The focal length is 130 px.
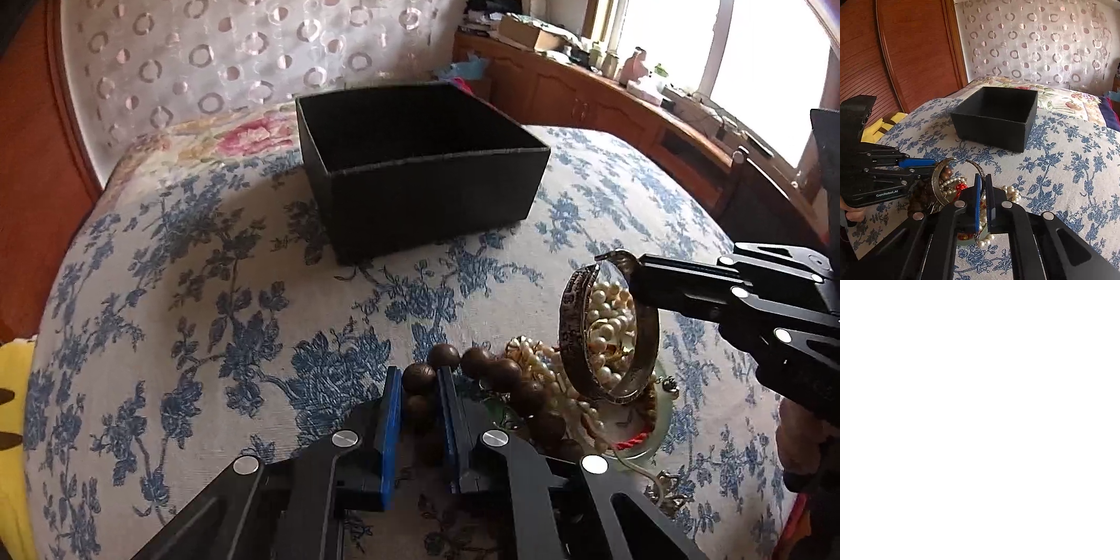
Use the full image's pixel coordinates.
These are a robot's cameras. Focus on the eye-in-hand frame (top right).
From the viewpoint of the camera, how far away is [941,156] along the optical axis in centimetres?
22.5

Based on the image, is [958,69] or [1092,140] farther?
[958,69]

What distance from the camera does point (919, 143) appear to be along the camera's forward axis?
26.7cm

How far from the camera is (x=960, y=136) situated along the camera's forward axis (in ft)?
0.81

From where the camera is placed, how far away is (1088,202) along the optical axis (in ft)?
0.38

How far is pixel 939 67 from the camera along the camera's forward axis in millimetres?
1052

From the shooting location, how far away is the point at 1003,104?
0.29 metres

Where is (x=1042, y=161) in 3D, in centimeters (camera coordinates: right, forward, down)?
(9.3, 18.1, 3.2)

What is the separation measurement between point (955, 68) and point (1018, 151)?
132.8cm

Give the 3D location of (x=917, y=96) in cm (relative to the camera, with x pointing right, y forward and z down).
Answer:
(-49.4, 93.6, -34.7)

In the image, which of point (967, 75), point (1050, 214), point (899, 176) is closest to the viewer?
point (1050, 214)

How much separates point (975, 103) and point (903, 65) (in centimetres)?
84.4

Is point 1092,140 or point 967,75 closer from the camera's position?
point 1092,140

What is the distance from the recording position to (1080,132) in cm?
20.9

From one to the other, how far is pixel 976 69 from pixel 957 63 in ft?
3.28

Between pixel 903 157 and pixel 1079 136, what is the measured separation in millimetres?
309

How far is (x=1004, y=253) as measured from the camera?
3.93 inches
